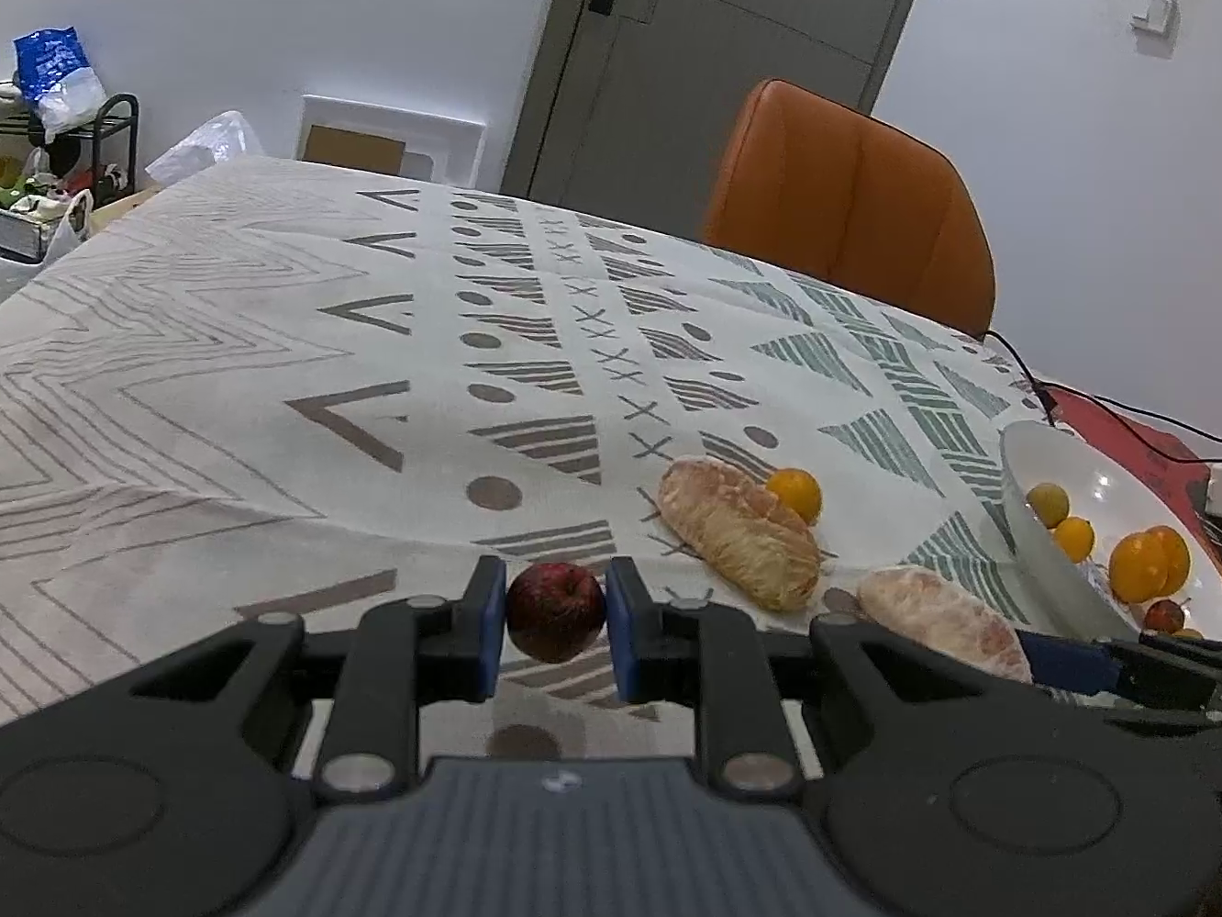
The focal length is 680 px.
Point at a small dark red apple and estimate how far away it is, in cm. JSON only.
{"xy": [555, 611], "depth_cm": 12.7}
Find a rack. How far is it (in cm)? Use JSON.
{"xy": [116, 119], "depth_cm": 135.2}
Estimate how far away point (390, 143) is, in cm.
152.2
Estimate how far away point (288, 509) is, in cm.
19.2
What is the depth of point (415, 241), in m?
0.381
